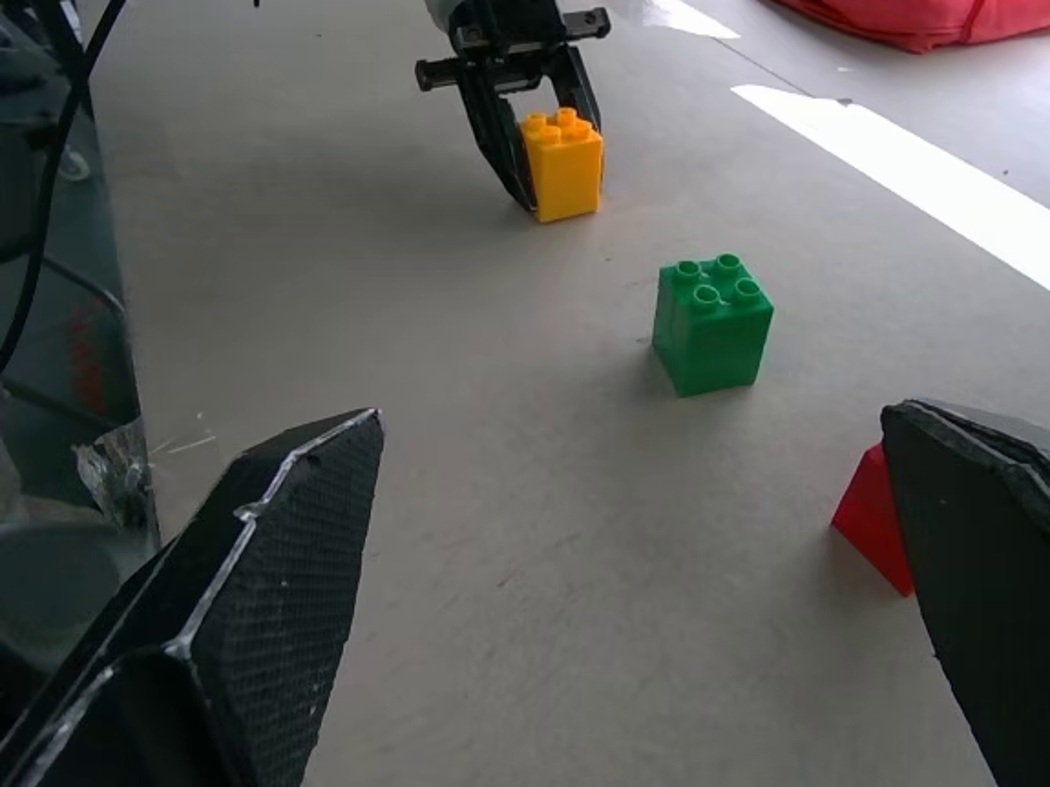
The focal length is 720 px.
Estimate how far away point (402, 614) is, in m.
0.20
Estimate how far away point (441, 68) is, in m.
0.33
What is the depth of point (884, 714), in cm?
18.3
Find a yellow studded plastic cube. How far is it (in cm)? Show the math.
Location: (567, 146)
Opposite edges: (558, 113), (575, 213)
Span in the image = √((575 - 558)² + (213 - 113)²) = 101 px
Actual span ≈ 4.6 cm
Depth = focal length × actual span / span in the image = 720 × 4.6 / 101 = 32.8 cm
